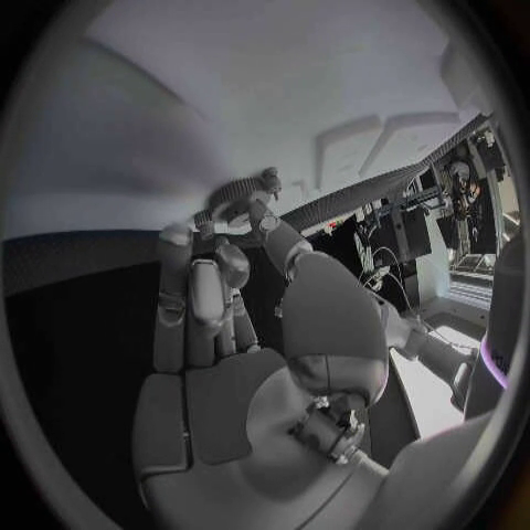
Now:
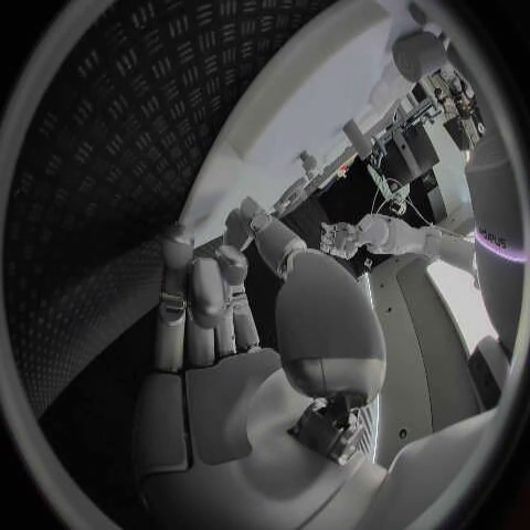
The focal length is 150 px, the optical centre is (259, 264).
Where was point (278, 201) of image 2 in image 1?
[208, 209]
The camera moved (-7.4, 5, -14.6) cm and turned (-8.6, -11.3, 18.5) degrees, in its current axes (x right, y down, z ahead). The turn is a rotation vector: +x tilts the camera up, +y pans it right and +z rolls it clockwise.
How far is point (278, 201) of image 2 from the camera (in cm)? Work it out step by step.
Match in image 1: (208, 209)
Lens distortion: too large to triangulate
Depth by eye ≈ 28.5 cm
